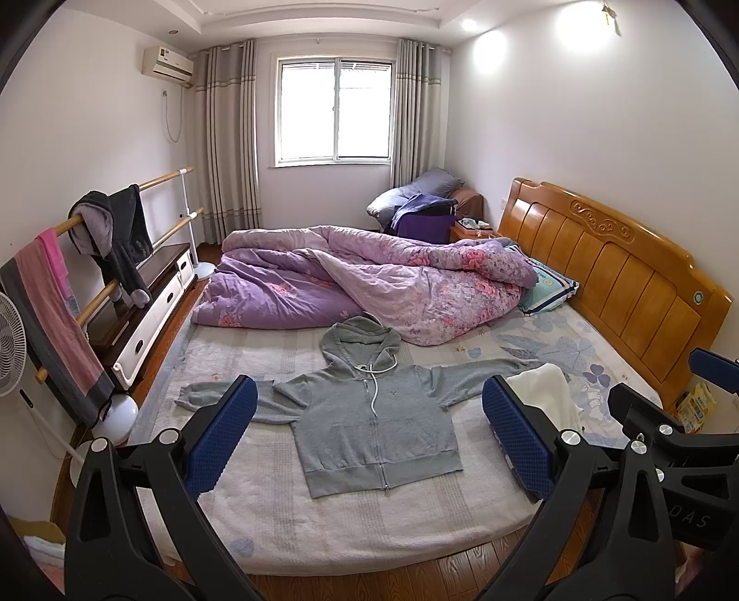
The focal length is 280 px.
How far off is pixel (265, 318) from whoever took this picture?
Options: 2.18 m | 1.53 m | 1.08 m
Answer: 1.08 m
Along the viewing direction, how far away is pixel (285, 305)?
Options: 4.25 m | 2.18 m | 1.12 m | 8.28 m
Answer: 1.12 m
which one closer to camera, pixel (600, 339) or pixel (126, 250)?
Options: pixel (600, 339) | pixel (126, 250)
Answer: pixel (600, 339)
